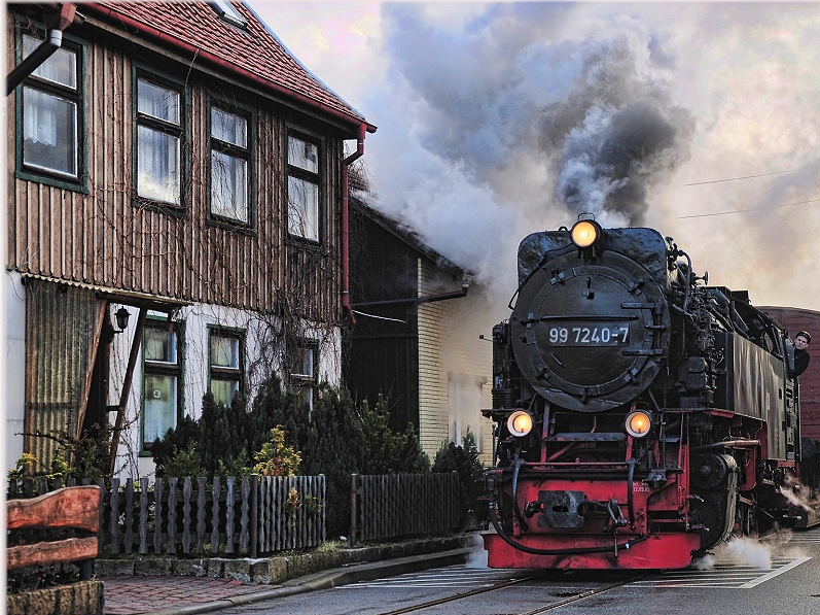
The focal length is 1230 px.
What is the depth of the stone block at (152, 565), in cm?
1189.8
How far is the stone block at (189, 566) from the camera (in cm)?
1178.9
